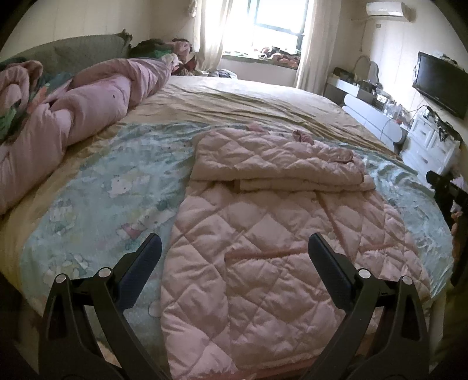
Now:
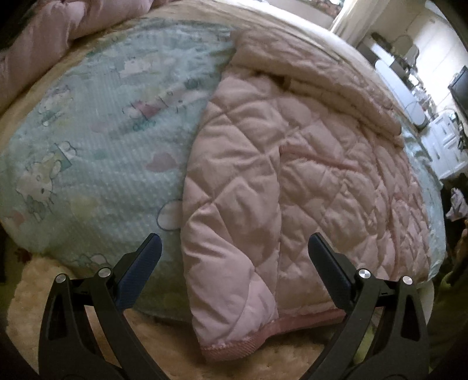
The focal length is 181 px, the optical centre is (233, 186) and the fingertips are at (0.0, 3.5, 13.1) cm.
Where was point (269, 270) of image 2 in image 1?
[223, 340]
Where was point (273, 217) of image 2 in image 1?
[219, 307]
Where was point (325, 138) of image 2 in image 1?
[269, 232]
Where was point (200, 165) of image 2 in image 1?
[167, 279]
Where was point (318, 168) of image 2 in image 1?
[256, 265]
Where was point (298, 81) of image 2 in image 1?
[247, 180]
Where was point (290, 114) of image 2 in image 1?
[235, 221]
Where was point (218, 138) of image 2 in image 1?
[178, 258]
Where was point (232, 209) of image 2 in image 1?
[189, 305]
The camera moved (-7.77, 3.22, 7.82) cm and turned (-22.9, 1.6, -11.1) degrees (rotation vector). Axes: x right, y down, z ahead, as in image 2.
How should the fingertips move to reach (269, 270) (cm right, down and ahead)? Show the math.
Same point in image 1: (223, 340)
Lens distortion: too large to triangulate
Depth by eye ≈ 13.9 cm
Right of the camera ≈ 3.1 cm
Down from the camera ≈ 7.1 cm
From the fingertips = (right, down, depth) - fingertips = (3.1, 7.1, 13.9) - (0.0, 3.5, 13.1) = (3.1, 3.6, 0.8) cm
Between the fingers? no
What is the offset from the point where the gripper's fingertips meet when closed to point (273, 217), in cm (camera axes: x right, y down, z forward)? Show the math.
Same point in image 1: (219, 307)
Lens distortion: too large to triangulate
Depth by eye ≈ 14.9 cm
Right of the camera = (x - centre x) × depth / focal length = (273 - 233) × 14.9 / 181 = 3.3 cm
Down from the camera = (y - centre y) × depth / focal length = (217 - 186) × 14.9 / 181 = 2.6 cm
From the fingertips = (right, down, depth) - fingertips = (3.3, 2.6, 14.9) - (0.0, 3.5, 13.1) = (3.3, -0.9, 1.8) cm
Between the fingers? no
